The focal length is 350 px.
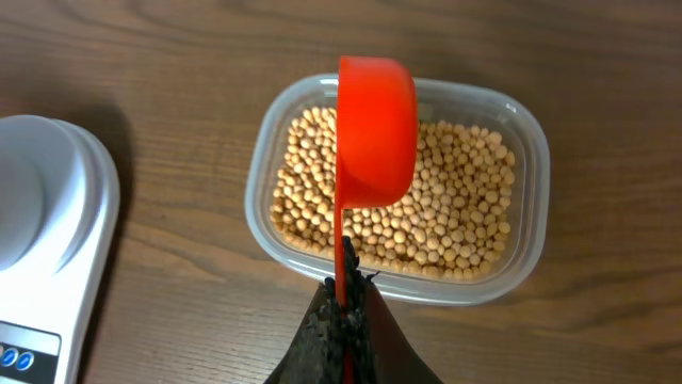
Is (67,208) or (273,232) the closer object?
(273,232)

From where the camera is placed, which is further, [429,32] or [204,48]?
[204,48]

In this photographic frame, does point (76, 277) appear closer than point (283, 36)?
Yes

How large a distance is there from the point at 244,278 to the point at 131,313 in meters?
0.10

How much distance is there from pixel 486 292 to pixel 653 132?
0.617ft

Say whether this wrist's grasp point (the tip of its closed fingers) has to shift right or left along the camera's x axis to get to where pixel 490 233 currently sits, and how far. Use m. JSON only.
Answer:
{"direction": "right", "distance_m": 0.085}

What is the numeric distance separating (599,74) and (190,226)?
0.33m

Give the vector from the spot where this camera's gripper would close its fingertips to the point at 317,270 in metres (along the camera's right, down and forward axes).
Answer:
(-0.011, 0.007, 0.085)

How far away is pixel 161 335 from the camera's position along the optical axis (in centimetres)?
26.0

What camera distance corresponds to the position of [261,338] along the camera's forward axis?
249mm

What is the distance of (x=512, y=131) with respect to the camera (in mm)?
191

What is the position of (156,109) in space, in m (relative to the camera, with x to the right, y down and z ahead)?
(-0.161, -0.071, 0.304)

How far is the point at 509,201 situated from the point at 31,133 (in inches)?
13.64

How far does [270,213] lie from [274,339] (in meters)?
0.10

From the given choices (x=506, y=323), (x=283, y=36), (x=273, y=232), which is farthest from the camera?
(x=283, y=36)

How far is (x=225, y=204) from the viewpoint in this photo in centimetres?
27.5

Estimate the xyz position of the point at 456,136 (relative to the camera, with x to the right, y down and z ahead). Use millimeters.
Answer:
(72, -33, 210)

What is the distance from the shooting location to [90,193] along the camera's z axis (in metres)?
0.26

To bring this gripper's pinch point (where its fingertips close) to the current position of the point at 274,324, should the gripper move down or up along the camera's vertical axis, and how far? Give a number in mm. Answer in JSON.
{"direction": "down", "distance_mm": 62}

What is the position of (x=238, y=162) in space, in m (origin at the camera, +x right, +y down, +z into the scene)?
(-0.081, -0.022, 0.281)

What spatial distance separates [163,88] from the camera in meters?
0.31

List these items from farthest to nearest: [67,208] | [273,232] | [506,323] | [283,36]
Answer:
[283,36] > [67,208] > [506,323] > [273,232]

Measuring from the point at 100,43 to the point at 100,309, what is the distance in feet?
0.81

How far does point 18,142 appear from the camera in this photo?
265 mm

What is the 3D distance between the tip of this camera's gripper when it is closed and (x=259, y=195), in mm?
117

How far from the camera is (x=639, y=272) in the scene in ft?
0.73

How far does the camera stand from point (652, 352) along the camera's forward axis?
212mm
